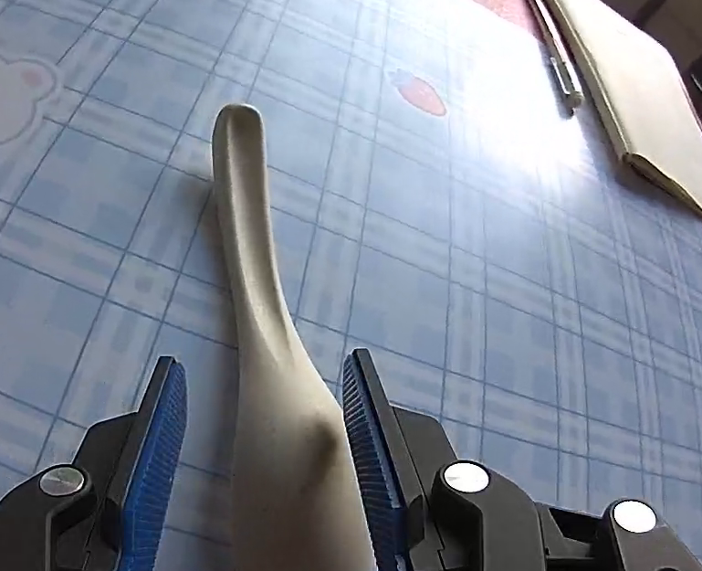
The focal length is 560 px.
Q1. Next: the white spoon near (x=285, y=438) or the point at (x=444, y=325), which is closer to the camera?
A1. white spoon near (x=285, y=438)

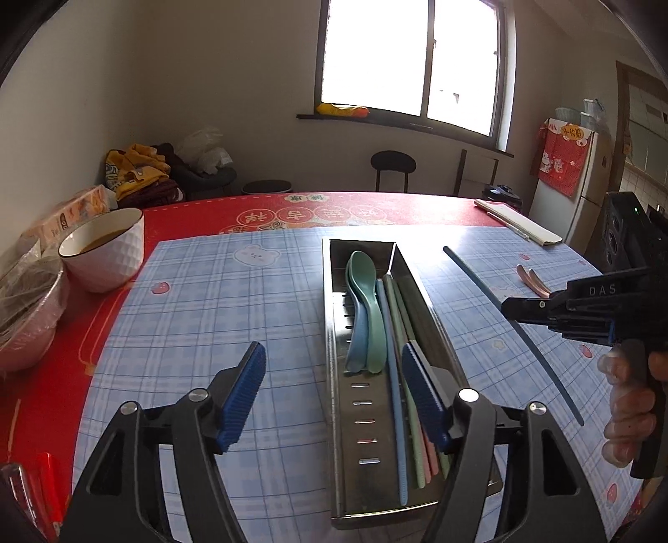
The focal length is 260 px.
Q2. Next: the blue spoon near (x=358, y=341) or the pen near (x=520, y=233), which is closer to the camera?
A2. blue spoon

